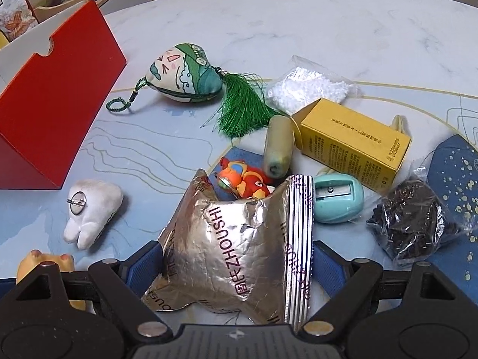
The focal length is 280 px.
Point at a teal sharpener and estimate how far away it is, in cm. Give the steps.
Pixel: (338, 192)
Endpoints: (338, 173), (339, 223)
Apparent size = sqrt((339 - 338)^2 + (223 - 173)^2) = 50 px
True size ≈ 3.0 cm
Depth = focal length * true size / apparent size = 280 * 3.0 / 50 = 16.8 cm
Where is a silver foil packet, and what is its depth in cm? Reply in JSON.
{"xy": [243, 254], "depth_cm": 12.4}
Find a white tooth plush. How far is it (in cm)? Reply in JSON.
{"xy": [102, 196], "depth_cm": 19.1}
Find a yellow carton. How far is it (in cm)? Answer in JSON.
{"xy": [334, 134], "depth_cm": 16.7}
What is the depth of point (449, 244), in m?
0.139
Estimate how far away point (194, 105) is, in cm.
25.8
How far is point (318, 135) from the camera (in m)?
0.173
